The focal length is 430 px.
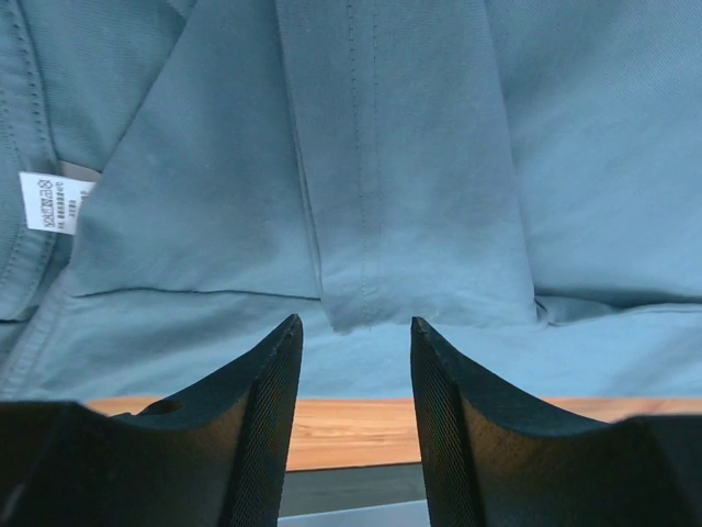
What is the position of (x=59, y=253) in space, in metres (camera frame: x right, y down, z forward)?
(-0.107, -0.005, 0.152)

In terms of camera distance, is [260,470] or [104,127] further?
[104,127]

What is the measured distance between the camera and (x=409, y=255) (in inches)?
7.50

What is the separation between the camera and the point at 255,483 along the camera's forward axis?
79 mm

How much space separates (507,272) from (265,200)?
0.374 ft

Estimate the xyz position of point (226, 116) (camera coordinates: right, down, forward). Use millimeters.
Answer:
(-40, -45, 128)

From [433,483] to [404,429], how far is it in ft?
0.903

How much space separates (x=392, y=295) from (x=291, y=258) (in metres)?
0.054

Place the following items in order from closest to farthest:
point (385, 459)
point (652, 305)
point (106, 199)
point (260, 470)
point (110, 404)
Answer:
point (260, 470) < point (106, 199) < point (110, 404) < point (652, 305) < point (385, 459)

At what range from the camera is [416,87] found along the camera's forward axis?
0.440 feet

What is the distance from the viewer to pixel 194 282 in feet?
0.555

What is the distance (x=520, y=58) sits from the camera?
0.135 m

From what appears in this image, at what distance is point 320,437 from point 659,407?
39.8 cm

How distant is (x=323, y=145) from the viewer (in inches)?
5.52

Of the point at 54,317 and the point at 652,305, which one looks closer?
the point at 54,317

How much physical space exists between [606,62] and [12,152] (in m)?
0.188

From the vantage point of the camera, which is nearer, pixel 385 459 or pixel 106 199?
pixel 106 199

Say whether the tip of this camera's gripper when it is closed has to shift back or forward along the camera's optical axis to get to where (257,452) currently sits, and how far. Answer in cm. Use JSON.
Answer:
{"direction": "back", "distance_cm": 6.8}

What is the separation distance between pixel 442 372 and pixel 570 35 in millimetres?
114

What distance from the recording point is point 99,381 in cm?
19.5

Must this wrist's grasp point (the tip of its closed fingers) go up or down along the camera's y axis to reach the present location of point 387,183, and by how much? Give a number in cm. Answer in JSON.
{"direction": "up", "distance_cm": 5.1}

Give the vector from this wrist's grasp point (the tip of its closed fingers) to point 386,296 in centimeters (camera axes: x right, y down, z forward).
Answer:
(1.5, -0.6, 5.5)

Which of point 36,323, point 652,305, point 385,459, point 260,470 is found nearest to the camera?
point 260,470

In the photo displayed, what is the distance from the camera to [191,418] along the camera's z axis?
6.4cm

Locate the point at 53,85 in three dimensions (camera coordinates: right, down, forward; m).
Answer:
(-0.081, -0.048, 0.112)

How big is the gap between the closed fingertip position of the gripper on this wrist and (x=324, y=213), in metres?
0.044

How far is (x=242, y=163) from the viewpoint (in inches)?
5.54
